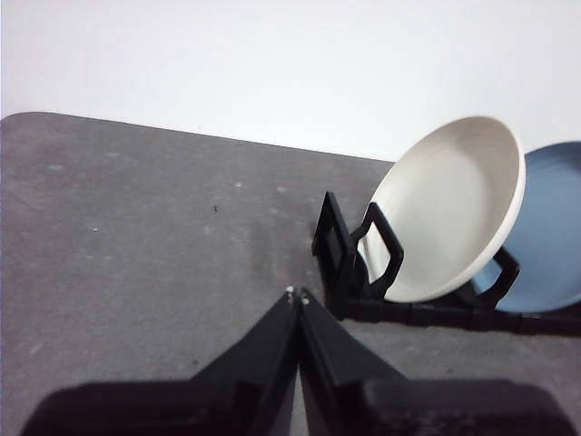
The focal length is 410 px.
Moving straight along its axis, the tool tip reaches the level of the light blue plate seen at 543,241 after 289 millimetres.
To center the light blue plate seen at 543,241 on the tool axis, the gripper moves 260 millimetres to the right and 104 millimetres down.
